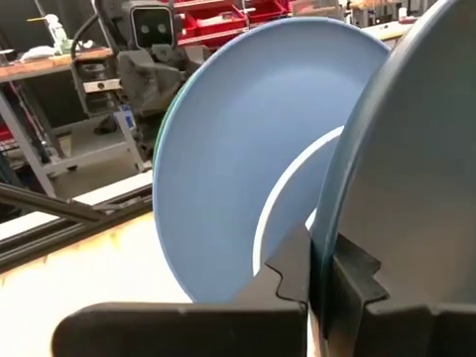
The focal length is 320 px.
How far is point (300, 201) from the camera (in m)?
0.227
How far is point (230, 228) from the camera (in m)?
0.231
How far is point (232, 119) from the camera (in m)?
0.226
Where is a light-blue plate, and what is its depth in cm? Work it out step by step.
Location: (259, 113)
Edges: (181, 284), (309, 17)
Apparent span = sqrt((309 - 181)^2 + (284 - 17)^2) = 296 px
Physical span ≈ 21.7 cm
Depth = focal length * physical span / apparent span = 320 * 21.7 / 296 = 23.5 cm
